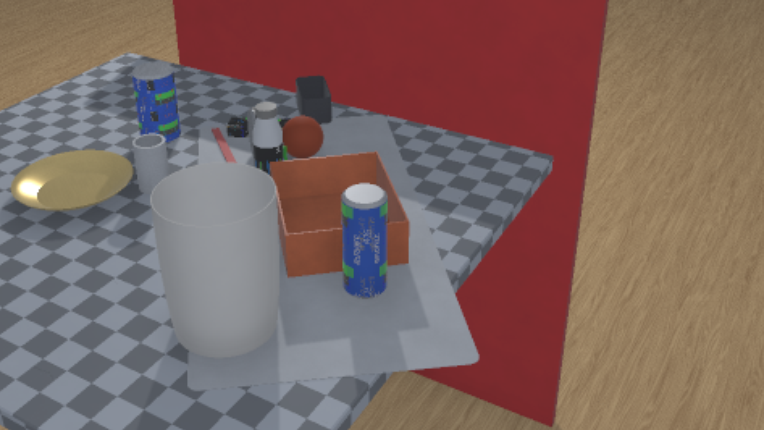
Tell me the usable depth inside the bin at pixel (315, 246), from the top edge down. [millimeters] 61 mm
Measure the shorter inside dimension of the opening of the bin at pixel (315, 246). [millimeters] 150 mm
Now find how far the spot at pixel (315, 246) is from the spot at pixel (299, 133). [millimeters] 287 mm
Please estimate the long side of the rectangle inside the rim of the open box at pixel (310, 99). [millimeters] 94 mm
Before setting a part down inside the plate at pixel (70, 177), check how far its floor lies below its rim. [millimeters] 20 mm
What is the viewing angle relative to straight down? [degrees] 58 deg
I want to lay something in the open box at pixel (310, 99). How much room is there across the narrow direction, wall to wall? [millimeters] 48 mm
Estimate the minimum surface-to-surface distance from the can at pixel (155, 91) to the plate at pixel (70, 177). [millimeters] 78 mm
